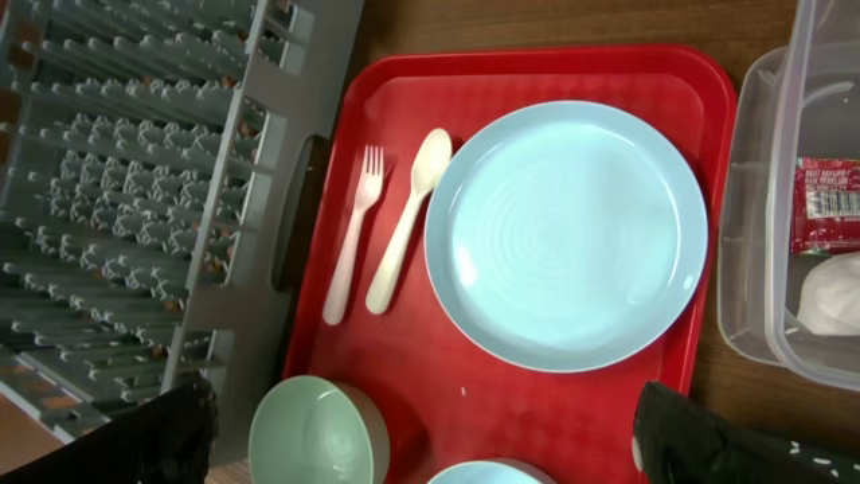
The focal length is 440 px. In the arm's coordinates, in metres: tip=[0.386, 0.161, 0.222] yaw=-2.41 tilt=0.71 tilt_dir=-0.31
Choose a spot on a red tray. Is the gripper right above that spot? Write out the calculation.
Red tray: at (470, 408)
Where the gripper would land: (559, 343)
Offset right in the image ≈ -0.066 m
Offset up in the image ≈ -0.048 m
Image right, in the arm's axes = (cos(yaw), sin(yaw)) = (cos(-2.41), sin(-2.41)) = (-0.744, -0.668)
Image up, in the arm's axes = (-sin(yaw), cos(yaw)) = (0.668, -0.744)
Move = offset right × image right + offset up × image up = -0.066 × (-0.744, -0.668) + (-0.048) × (0.668, -0.744) = (0.017, 0.080) m
Target = tip + move = (0.386, 0.161) + (0.017, 0.080) = (0.403, 0.241) m
Length of the move = √(0.017² + 0.080²) = 0.082 m
Lined up (within 0.02 m)? 0.082 ≥ 0.02, so no
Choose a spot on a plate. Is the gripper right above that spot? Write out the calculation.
Plate: at (566, 233)
Where the gripper would land: (559, 343)
Offset right in the image ≈ 0.008 m
Offset up in the image ≈ 0.075 m
Image right, in the arm's axes = (cos(yaw), sin(yaw)) = (cos(-2.41), sin(-2.41)) = (-0.744, -0.668)
Image up, in the arm's axes = (-sin(yaw), cos(yaw)) = (0.668, -0.744)
Move = offset right × image right + offset up × image up = 0.008 × (-0.744, -0.668) + 0.075 × (0.668, -0.744) = (0.044, -0.061) m
Target = tip + move = (0.386, 0.161) + (0.044, -0.061) = (0.430, 0.100) m
Length of the move = √(0.044² + (-0.061)²) = 0.075 m
Lined up (within 0.02 m)? 0.075 ≥ 0.02, so no
